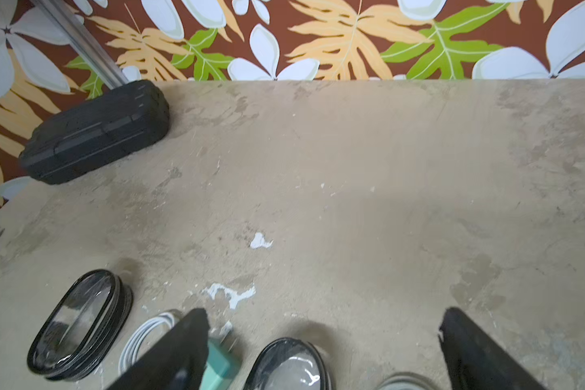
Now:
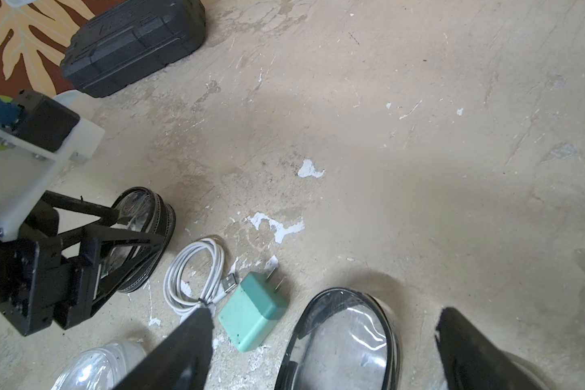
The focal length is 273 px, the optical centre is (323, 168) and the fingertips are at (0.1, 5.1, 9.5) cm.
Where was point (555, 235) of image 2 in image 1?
[437, 276]
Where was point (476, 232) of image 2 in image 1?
[387, 280]
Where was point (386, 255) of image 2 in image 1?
[322, 308]
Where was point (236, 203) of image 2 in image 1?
[194, 277]
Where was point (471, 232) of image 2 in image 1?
[383, 281]
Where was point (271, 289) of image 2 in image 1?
[225, 351]
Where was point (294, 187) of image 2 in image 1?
[247, 257]
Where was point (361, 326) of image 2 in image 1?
[303, 372]
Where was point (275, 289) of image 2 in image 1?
[229, 350]
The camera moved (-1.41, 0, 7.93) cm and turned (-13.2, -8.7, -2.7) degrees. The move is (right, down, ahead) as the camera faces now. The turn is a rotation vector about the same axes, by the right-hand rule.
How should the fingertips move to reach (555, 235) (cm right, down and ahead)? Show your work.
Match in image 1: (437, 276)
Lens distortion: small
Corrected for the turn = (437, 276) rotated by (13.2, 8.7, 2.7) degrees = (476, 220)
Shift in x = 476 - 555 = -79 px
Pixels from centre = 476 - 323 = 153 px
Depth = (focal length · move right - pixels from centre · move ahead) / shift = (273 · (-1.41) - 153 · 7.93) / (-79) = (-384.93 - 1213.29) / (-79) = -1598.22 / (-79) = 20.2 cm
Right of the camera ≈ 17.2 cm
Down from the camera ≈ 4.7 cm
From the fingertips = (right, down, depth) - fingertips = (17.2, 4.7, 20.2) - (0.1, 5.1, 9.5) = (17.1, -0.4, 10.7) cm
Between the fingers? no
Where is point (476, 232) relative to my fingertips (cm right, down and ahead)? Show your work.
Match in image 1: (387, 280)
Lens distortion: small
Corrected for the turn = (387, 280) rotated by (13.2, 8.7, 2.7) degrees = (423, 219)
Shift in x = 423 - 476 = -53 px
Pixels from centre = 423 - 323 = 100 px
Depth = (focal length · move right - pixels from centre · move ahead) / shift = (273 · (-1.41) - 100 · 7.93) / (-53) = (-384.93 - 793) / (-53) = -1177.93 / (-53) = 22.2 cm
Right of the camera ≈ 12.5 cm
Down from the camera ≈ 4.9 cm
From the fingertips = (right, down, depth) - fingertips = (12.5, 4.9, 22.2) - (0.1, 5.1, 9.5) = (12.4, -0.2, 12.7) cm
Between the fingers? no
